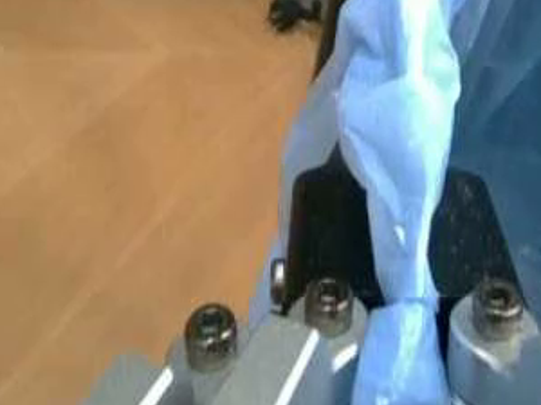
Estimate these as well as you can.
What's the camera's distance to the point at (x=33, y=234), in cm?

63.6 centimeters

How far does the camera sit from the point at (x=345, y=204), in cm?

11.7 centimeters

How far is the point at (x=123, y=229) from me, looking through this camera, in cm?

65.0 centimeters

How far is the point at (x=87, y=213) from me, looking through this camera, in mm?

655 millimeters

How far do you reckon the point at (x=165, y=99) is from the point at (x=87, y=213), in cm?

15.5 centimeters

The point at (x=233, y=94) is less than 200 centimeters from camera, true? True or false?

True

